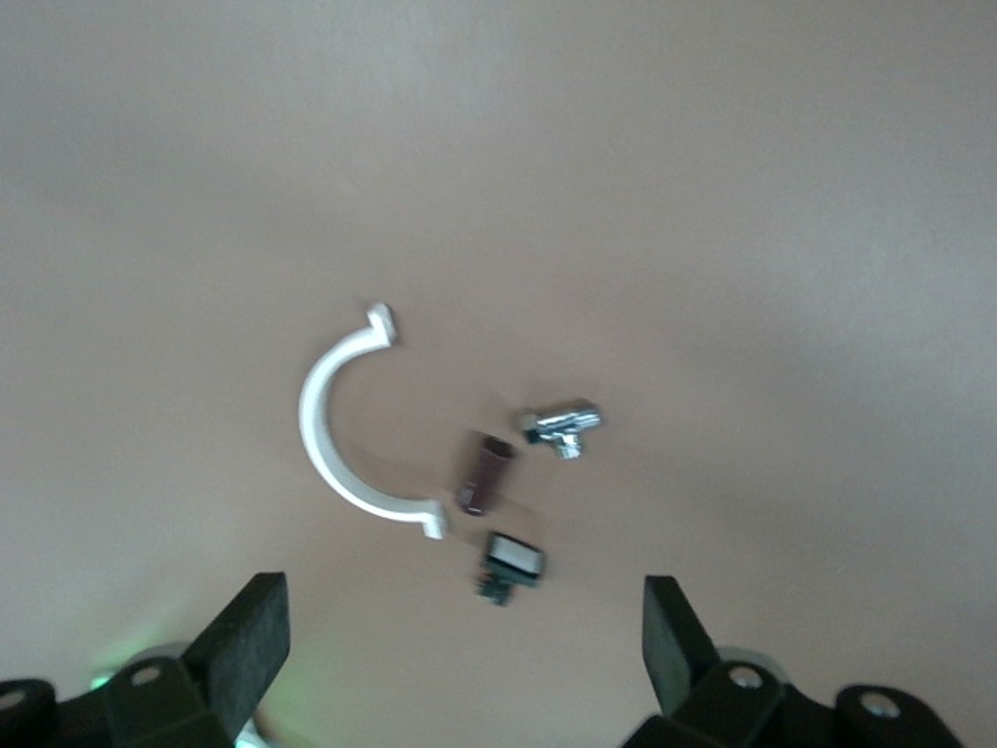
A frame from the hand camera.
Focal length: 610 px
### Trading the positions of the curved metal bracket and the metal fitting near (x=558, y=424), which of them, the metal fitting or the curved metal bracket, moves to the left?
the metal fitting

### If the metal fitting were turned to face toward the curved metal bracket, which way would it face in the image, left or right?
left

